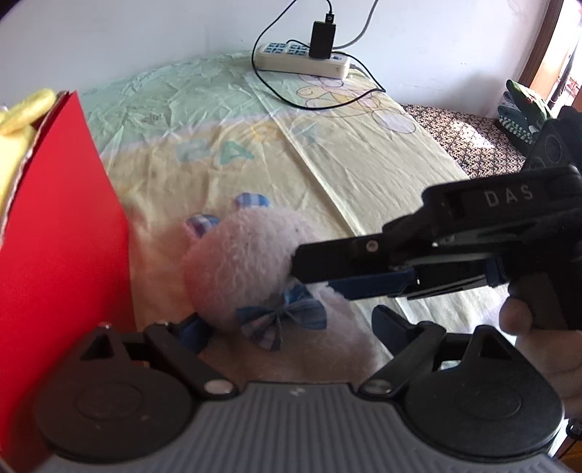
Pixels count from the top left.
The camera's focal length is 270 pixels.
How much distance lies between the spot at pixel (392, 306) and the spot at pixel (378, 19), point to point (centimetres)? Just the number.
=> 66.3
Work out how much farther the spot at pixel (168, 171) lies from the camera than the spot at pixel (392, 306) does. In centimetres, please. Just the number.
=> 5.5
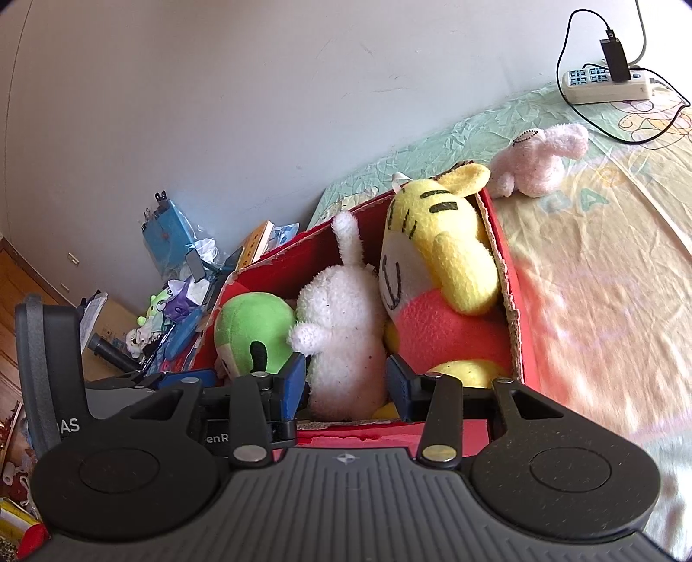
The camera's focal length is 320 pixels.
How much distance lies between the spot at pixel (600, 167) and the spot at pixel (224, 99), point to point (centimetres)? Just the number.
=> 72.5
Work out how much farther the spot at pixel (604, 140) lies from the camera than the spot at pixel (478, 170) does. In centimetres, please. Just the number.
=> 11.9
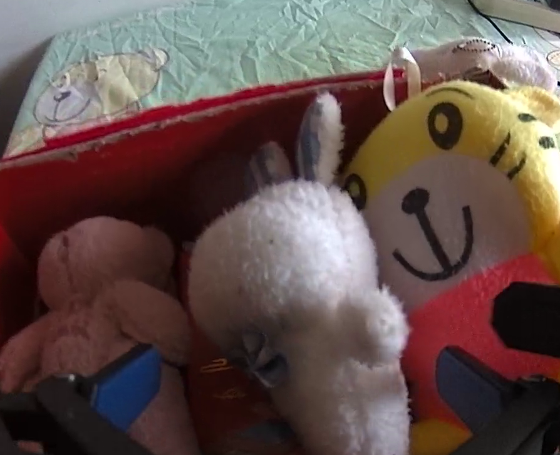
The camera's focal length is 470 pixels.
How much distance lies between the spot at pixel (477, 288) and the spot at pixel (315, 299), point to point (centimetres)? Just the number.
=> 6.9
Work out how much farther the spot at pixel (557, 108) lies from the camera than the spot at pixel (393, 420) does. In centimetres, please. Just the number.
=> 4.8
